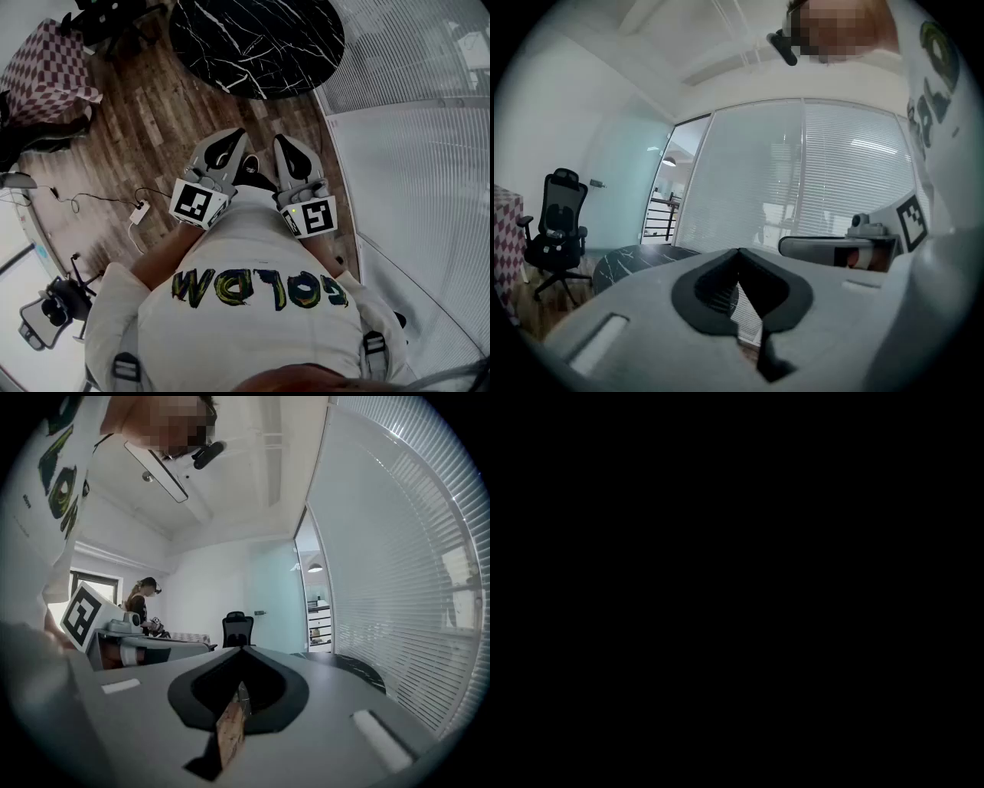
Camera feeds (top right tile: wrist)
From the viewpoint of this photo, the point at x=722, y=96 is 1.21 metres away.
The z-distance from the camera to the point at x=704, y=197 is 1.11 metres.
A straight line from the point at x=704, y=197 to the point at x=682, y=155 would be 1.93 metres long.
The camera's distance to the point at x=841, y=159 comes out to 0.71 metres.
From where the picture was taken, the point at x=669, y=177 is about 2.45 metres away.
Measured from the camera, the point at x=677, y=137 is 2.03 metres away.
